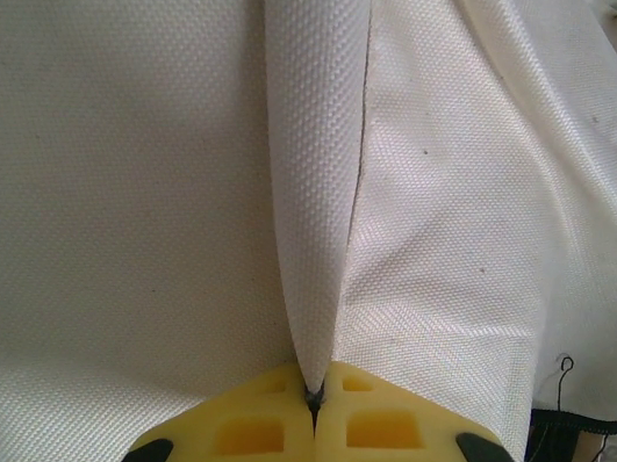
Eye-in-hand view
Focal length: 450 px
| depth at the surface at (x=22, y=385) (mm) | 107 |
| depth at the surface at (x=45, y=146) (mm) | 96 |
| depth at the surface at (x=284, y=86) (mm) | 84 |
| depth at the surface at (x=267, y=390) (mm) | 79 |
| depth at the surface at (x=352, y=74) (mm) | 84 |
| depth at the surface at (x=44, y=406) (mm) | 107 |
